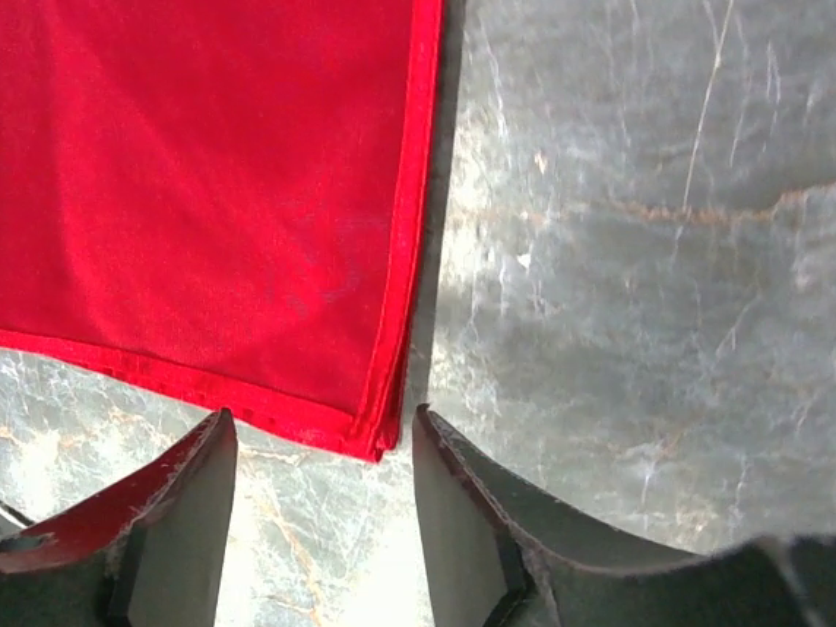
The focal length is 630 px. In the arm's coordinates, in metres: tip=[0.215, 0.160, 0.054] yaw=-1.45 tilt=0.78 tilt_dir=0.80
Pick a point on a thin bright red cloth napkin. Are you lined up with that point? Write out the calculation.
Thin bright red cloth napkin: pixel (171, 145)
Where the gripper would land if it went straight down: (404, 371)
Offset right in the picture ≈ -0.087 m
Offset up in the picture ≈ 0.063 m
Picture right, in the arm's axes = (cos(yaw), sin(yaw)) = (cos(-1.45), sin(-1.45)) = (0.121, -0.993)
Picture up, in the arm's axes = (-sin(yaw), cos(yaw)) = (0.993, 0.121)
Move = offset right × picture right + offset up × picture up = -0.087 × (0.121, -0.993) + 0.063 × (0.993, 0.121) = (0.052, 0.094) m
Target = tip + move = (0.215, 0.160) + (0.052, 0.094) = (0.267, 0.254) m
Length of the move = √(0.052² + 0.094²) = 0.107 m
Lined up (within 0.02 m)? 0.107 ≥ 0.02, so no
